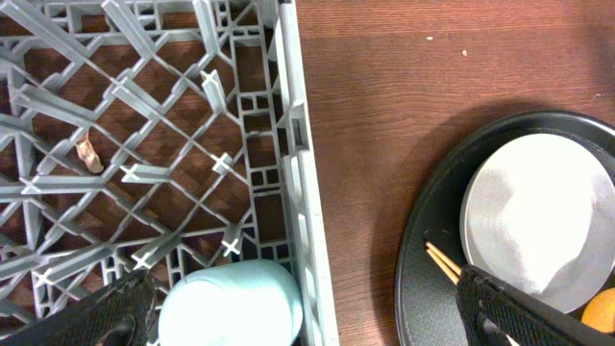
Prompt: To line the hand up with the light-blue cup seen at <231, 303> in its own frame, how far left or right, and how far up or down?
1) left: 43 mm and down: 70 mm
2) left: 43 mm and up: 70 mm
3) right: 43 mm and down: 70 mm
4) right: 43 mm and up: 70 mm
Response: 1)

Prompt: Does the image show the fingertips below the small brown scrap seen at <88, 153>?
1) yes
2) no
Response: 1)

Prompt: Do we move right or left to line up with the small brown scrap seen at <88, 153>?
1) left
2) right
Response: 1)

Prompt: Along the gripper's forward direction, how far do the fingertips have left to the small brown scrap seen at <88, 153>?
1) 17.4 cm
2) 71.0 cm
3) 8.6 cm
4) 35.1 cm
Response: 1)

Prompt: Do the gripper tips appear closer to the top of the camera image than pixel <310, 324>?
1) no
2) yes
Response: 2)

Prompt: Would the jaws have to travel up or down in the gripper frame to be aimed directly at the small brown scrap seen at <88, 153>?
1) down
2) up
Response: 1)

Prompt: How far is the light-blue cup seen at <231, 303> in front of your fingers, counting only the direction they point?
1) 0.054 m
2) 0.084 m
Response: 1)

